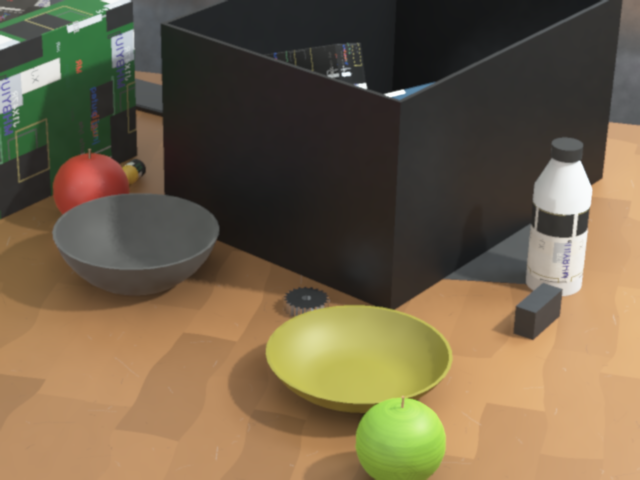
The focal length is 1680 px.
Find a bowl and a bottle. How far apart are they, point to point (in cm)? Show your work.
Bowl: at (136, 241), depth ≈ 170.8 cm
Bottle: at (560, 220), depth ≈ 161.4 cm
Gap in the image plane ≈ 41.9 cm
Depth gap = 170.8 - 161.4 = 9.4 cm
Distance = √(gap in the image plane² + depth gap²) = √(41.9² + 9.4²) = 42.9 cm
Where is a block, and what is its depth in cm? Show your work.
Pixel: (537, 311)
Edge pixels: (513, 333), (562, 289)
Apparent span = √((562 - 513)² + (333 - 289)²) = 66 px
Physical span ≈ 6.6 cm
Depth = focal length · physical span / apparent span = 1680 · 6.6 / 66 = 168.0 cm
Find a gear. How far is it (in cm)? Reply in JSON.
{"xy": [304, 301], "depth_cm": 160.9}
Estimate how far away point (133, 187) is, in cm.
184.7
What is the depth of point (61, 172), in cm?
173.6
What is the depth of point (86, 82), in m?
1.812
